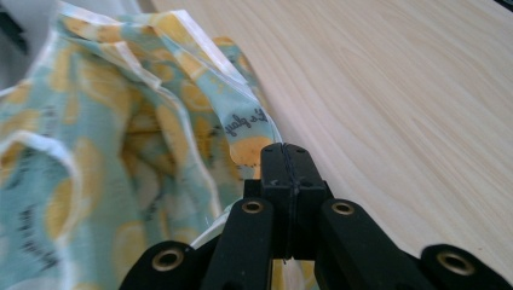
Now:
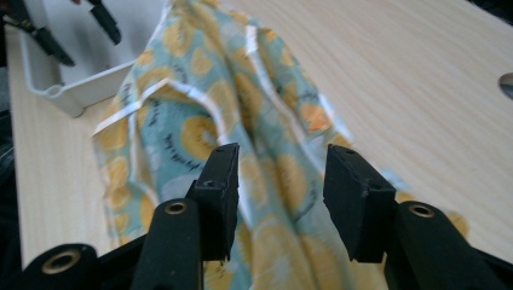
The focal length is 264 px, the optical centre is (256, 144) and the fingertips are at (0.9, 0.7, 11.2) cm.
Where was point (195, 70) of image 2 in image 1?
[66, 116]
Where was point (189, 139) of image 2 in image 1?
[55, 216]
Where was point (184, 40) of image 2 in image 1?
[71, 70]
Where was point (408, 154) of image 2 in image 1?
[389, 218]
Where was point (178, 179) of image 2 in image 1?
[22, 284]
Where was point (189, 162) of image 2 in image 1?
[48, 254]
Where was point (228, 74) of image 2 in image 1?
[116, 119]
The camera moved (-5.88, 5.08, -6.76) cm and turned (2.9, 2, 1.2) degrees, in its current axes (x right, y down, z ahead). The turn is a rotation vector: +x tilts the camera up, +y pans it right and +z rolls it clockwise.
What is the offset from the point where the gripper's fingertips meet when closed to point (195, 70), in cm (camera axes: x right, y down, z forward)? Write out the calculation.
Same point in image 1: (66, 116)
Lens distortion: small
Corrected for the turn = (66, 116) rotated by (-2.9, -2, -1.2) degrees = (52, 133)
Disparity in x = 52 - 195 = -143 px
Pixels from centre = 52 - 256 = -204 px
Depth = (focal length * move right - pixels from centre * move ahead) / disparity = (264 * (-5.88) - (-204) * (-6.76)) / (-143) = (-1552.32 - 1379.04) / (-143) = -2931.36 / (-143) = 20.5 cm
Right of the camera = (x - centre x) * depth / focal length = (195 - 256) * 20.5 / 264 = -4.7 cm
Down from the camera = (y - centre y) * depth / focal length = (70 - 144) * 20.5 / 264 = -5.7 cm
From the fingertips = (right, down, depth) - fingertips = (-4.7, -5.7, 20.5) - (0.9, 0.7, 11.2) = (-5.6, -6.4, 9.3) cm
Between the fingers? no
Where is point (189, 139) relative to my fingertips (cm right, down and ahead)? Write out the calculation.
Same point in image 1: (55, 216)
Lens distortion: small
Corrected for the turn = (55, 216) rotated by (-2.9, -2, -1.2) degrees = (38, 237)
Disparity in x = 38 - 189 = -151 px
Pixels from centre = 38 - 256 = -218 px
Depth = (focal length * move right - pixels from centre * move ahead) / disparity = (264 * (-5.88) - (-218) * (-6.76)) / (-151) = (-1552.32 - 1473.68) / (-151) = -3026 / (-151) = 20.0 cm
Right of the camera = (x - centre x) * depth / focal length = (189 - 256) * 20.0 / 264 = -5.1 cm
Down from the camera = (y - centre y) * depth / focal length = (139 - 144) * 20.0 / 264 = -0.4 cm
From the fingertips = (right, down, depth) - fingertips = (-5.1, -0.4, 20.0) - (0.9, 0.7, 11.2) = (-6.0, -1.1, 8.8) cm
Between the fingers? no
